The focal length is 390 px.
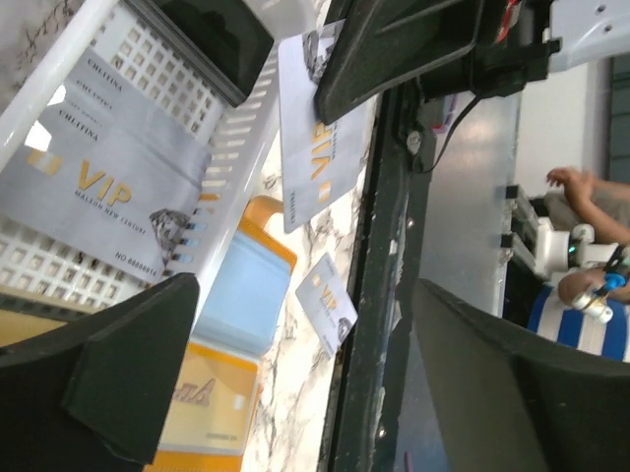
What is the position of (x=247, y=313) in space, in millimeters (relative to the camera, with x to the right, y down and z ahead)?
(-23, 24, 128)

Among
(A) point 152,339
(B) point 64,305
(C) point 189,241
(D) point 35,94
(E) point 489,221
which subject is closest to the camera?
(A) point 152,339

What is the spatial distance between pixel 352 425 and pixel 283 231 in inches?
8.83

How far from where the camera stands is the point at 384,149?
1.384 ft

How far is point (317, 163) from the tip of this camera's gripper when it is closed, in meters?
0.055

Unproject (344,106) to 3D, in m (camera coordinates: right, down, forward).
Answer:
(0.010, -0.052, 0.150)

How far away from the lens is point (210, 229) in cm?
20.9

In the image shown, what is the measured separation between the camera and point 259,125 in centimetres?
23.2

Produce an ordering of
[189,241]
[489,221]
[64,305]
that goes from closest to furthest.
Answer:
[64,305]
[189,241]
[489,221]

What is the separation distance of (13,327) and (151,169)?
9.5 cm

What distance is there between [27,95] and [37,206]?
0.151 feet

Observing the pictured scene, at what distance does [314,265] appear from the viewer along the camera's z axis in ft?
1.089

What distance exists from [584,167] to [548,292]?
140.4 cm

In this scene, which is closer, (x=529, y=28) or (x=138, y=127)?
(x=138, y=127)

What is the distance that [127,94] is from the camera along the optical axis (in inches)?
7.55

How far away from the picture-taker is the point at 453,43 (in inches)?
6.54

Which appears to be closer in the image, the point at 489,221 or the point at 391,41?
the point at 391,41

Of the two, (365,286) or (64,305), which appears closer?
(64,305)

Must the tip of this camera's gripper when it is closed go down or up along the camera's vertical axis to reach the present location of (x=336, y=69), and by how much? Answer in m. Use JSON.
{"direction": "up", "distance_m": 0.081}

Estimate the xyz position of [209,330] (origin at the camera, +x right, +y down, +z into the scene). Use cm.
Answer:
(-2.6, 2.1, 9.1)

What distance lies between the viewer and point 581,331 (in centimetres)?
94.0

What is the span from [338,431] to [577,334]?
2.755 feet

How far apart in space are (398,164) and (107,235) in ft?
1.108

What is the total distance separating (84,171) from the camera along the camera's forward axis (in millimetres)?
173

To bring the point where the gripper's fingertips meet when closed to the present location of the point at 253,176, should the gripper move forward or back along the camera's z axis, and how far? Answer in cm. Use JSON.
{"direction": "forward", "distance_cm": 7.1}

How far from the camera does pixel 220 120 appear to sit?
0.814 ft

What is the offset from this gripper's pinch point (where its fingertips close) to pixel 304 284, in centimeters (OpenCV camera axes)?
(-0.4, 1.8, 17.3)
